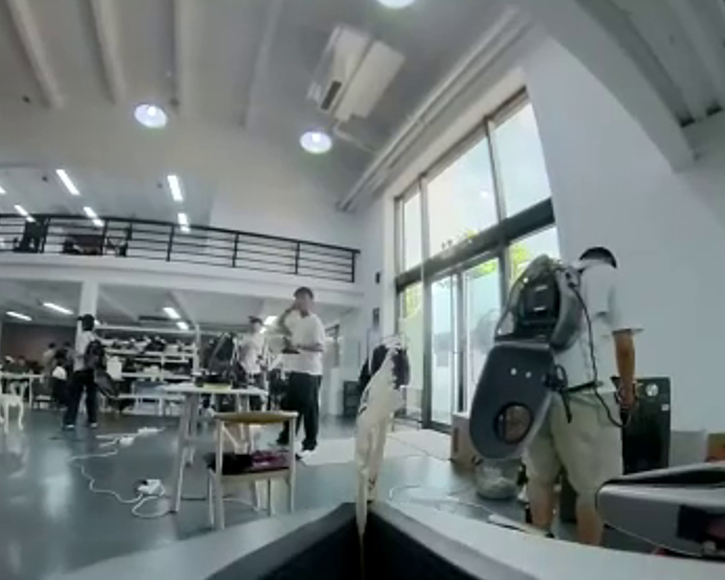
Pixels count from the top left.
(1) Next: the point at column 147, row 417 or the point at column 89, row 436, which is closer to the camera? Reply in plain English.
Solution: Pretty sure it's the point at column 89, row 436.
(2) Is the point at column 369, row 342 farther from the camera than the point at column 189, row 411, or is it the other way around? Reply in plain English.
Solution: It would be the point at column 369, row 342.
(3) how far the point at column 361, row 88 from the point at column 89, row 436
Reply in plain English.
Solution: Estimated: 5.65 metres.
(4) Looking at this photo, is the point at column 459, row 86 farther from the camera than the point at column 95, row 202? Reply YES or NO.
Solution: NO
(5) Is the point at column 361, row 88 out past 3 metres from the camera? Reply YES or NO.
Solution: YES
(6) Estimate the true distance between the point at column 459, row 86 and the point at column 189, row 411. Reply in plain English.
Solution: Best guess: 4.52 metres.
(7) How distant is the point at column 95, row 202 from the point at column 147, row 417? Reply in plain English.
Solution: Just about 5.11 metres.
